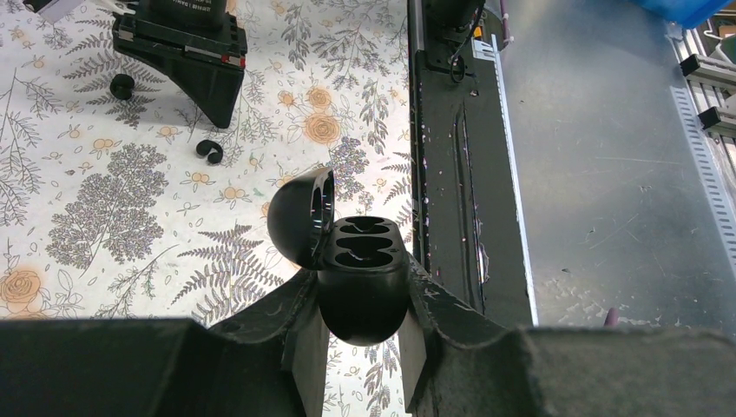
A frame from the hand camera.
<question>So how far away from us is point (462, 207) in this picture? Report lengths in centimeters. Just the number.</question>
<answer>44.2</answer>
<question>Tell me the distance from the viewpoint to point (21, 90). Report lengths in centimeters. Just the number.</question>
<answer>36.0</answer>
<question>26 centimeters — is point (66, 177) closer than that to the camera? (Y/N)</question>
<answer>N</answer>
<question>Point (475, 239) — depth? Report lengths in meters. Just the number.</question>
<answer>0.430</answer>
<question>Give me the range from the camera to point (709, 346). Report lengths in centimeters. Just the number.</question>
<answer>3.3</answer>
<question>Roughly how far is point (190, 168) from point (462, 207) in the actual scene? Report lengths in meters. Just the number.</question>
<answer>0.301</answer>
